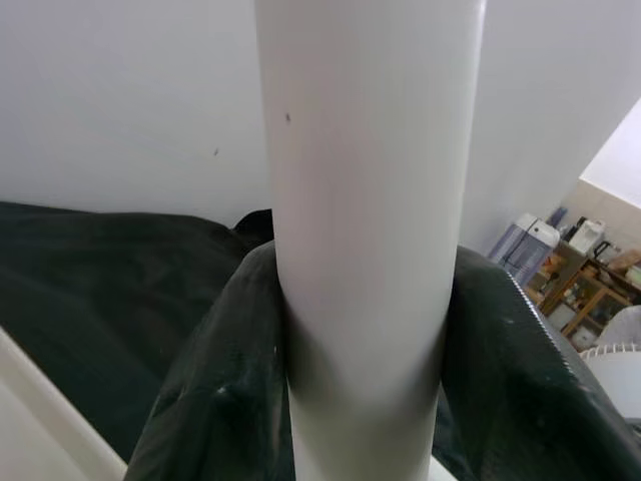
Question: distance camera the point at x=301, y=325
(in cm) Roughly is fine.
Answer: around 7cm

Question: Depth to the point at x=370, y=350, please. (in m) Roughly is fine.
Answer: around 0.07m

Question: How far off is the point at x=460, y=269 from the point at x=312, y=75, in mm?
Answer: around 43mm

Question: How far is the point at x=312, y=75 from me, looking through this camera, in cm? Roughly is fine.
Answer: around 6cm

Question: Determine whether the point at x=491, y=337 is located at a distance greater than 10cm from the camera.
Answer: no

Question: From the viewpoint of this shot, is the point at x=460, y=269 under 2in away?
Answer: no

